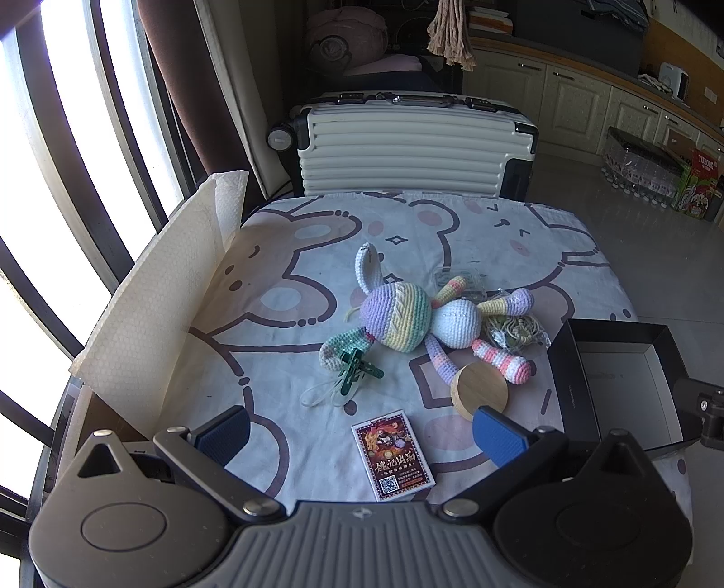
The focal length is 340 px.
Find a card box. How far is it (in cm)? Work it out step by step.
Pixel: (392, 455)
Opposite edges: (364, 465), (419, 446)
Apparent span = √((419 − 364)² + (465 − 446)²) = 58 px
Physical span ≈ 6.0 cm
Distance from the camera = focal length × physical span ÷ apparent span = 340 × 6.0 ÷ 58 = 35.2 cm
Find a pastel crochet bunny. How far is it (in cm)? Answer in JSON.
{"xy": [407, 319], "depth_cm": 38.7}
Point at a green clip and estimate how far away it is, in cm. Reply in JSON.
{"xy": [360, 369], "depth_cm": 39.5}
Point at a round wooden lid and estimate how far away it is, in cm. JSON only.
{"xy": [480, 391], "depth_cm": 35.5}
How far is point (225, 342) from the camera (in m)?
0.457
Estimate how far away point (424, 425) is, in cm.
36.1
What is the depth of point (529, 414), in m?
0.348
